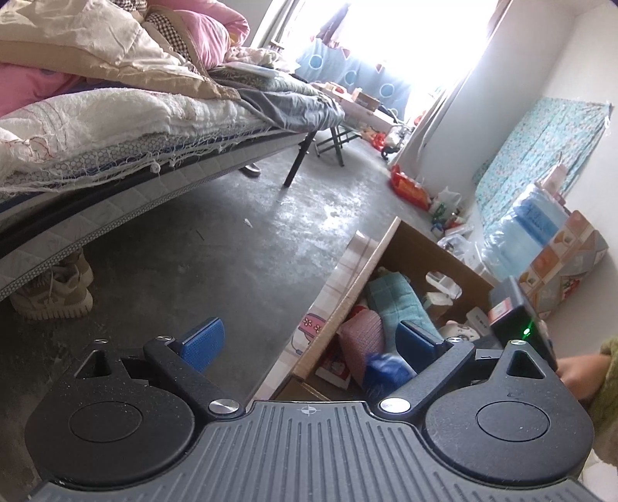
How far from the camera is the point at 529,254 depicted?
84.4cm

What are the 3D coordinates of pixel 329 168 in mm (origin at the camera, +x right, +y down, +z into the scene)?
(130, -600, 1962)

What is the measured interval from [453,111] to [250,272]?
2116mm

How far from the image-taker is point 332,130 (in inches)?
80.03

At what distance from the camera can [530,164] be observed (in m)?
1.34

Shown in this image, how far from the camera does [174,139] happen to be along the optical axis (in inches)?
15.96

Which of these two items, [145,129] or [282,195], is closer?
[145,129]

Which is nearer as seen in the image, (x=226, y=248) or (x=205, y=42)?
(x=205, y=42)

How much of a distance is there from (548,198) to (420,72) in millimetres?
2841

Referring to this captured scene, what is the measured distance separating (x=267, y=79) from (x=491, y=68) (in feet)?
6.94

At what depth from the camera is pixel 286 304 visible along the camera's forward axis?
0.91m

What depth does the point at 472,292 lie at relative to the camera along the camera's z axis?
0.45m

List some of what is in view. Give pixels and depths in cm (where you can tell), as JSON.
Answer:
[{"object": "box", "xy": [421, 243], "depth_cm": 45.9}, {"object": "packet", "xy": [386, 370]}, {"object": "grey concrete floor", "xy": [212, 251], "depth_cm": 92.2}, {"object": "bed", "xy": [116, 127], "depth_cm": 30.1}]

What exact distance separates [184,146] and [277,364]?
37.9 centimetres

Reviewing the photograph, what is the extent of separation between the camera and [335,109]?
1.14 m

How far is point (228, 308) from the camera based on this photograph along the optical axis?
0.79 metres

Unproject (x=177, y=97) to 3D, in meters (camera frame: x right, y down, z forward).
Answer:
(-0.225, -0.266, 0.401)

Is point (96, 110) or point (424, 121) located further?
point (424, 121)
